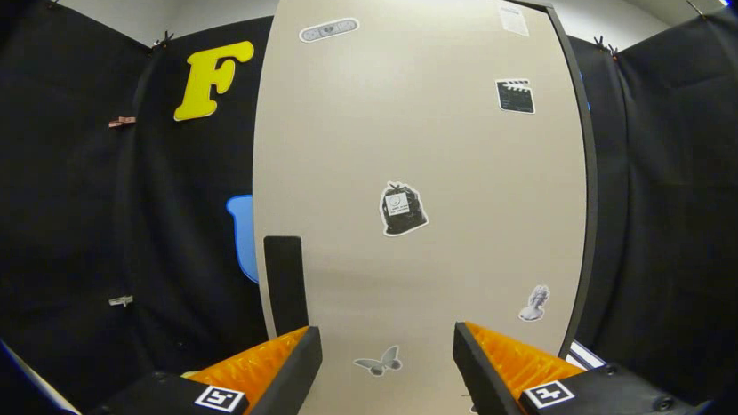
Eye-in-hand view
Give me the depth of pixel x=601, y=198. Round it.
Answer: I'd say 73 cm.
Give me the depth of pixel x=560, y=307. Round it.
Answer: I'd say 26 cm.
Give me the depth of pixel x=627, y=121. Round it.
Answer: I'd say 69 cm.
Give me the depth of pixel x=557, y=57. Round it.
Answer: I'd say 25 cm.
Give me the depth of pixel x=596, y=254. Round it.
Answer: I'd say 74 cm.
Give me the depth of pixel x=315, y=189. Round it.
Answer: I'd say 24 cm.
